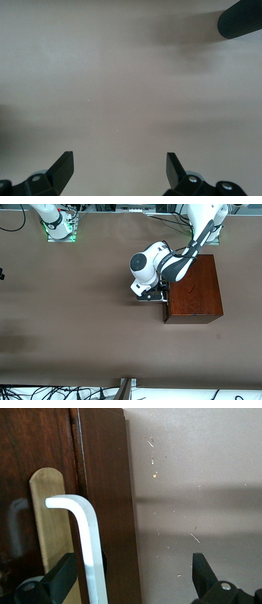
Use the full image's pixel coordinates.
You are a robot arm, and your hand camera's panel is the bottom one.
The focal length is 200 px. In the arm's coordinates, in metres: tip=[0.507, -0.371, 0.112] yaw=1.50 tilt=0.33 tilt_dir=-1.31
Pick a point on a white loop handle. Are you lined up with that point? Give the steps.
White loop handle: pixel (86, 538)
Going straight down, the gripper lands at: (166, 512)
Offset right in the image ≈ -0.019 m
Offset up in the image ≈ 0.033 m (measured parallel to the ground, though from here the point appears below the landing spot)
Image right, in the arm's axes = (cos(yaw), sin(yaw)) = (cos(1.50), sin(1.50)) = (0.071, 0.997)
Image up, in the arm's axes = (-sin(yaw), cos(yaw)) = (-0.997, 0.071)
Move = offset right × image right + offset up × image up = -0.019 × (0.071, 0.997) + 0.033 × (-0.997, 0.071) = (-0.034, -0.017) m
New position = tip + move = (0.507, -0.371) + (-0.034, -0.017) = (0.473, -0.388) m
Length of the move = √((-0.034)² + (-0.017)²) = 0.038 m
Lined up (within 0.02 m)? 0.038 ≥ 0.02, so no
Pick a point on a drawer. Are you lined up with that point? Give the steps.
Drawer: pixel (38, 487)
Going straight down, the gripper lands at: (166, 512)
Offset right in the image ≈ -0.053 m
Offset up in the image ≈ 0.066 m
Image right, in the arm's axes = (cos(yaw), sin(yaw)) = (cos(1.50), sin(1.50)) = (0.071, 0.997)
Image up, in the arm's axes = (-sin(yaw), cos(yaw)) = (-0.997, 0.071)
Move = offset right × image right + offset up × image up = -0.053 × (0.071, 0.997) + 0.066 × (-0.997, 0.071) = (-0.070, -0.048) m
New position = tip + move = (0.507, -0.371) + (-0.070, -0.048) = (0.437, -0.419) m
Length of the move = √((-0.070)² + (-0.048)²) = 0.085 m
Lined up (within 0.02 m)? 0.085 ≥ 0.02, so no
